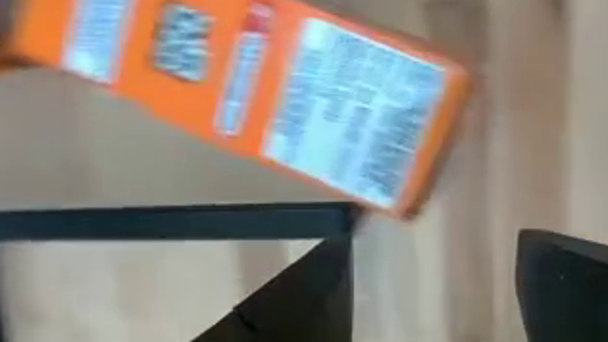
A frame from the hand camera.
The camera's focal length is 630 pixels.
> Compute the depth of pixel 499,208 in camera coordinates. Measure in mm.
366 mm
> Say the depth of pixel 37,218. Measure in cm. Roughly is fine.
26 cm
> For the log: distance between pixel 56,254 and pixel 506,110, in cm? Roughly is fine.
32 cm
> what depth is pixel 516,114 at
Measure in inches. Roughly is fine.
14 in
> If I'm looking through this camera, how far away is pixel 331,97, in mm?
153 mm
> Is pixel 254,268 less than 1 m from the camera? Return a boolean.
True
